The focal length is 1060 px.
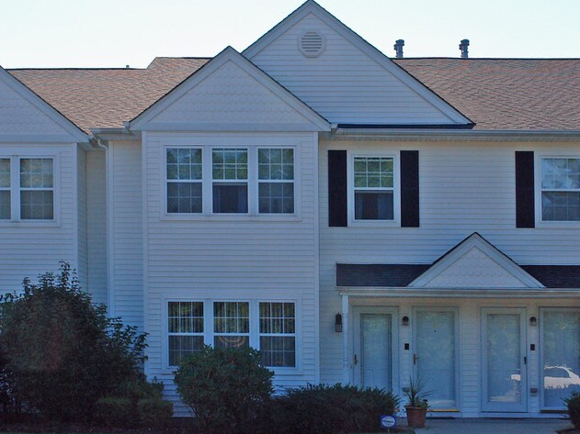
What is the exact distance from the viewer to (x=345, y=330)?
20445 millimetres

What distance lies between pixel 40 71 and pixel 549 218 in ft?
41.9

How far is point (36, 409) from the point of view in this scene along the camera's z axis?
19250 mm

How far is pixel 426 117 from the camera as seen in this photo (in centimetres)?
2191

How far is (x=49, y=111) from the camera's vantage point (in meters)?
21.6

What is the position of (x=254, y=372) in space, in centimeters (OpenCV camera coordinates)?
(-60, 263, 1790)

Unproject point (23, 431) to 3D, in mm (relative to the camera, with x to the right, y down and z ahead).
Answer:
(-4505, 3644, 18231)

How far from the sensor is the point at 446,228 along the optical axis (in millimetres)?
21640

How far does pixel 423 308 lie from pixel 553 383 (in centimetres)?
306

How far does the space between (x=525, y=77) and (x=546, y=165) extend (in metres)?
3.99

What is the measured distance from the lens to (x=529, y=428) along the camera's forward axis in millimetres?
18931

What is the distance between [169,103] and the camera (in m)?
21.1

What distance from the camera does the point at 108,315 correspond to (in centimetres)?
2184

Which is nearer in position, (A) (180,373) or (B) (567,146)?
(A) (180,373)

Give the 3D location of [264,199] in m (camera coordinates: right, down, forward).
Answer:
(-0.50, -0.35, 21.11)

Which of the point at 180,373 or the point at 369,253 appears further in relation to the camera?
the point at 369,253

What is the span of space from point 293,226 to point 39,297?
506cm

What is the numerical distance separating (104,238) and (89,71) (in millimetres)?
5639

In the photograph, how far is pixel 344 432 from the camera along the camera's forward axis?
58.6 ft

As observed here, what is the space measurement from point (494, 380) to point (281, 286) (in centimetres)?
476
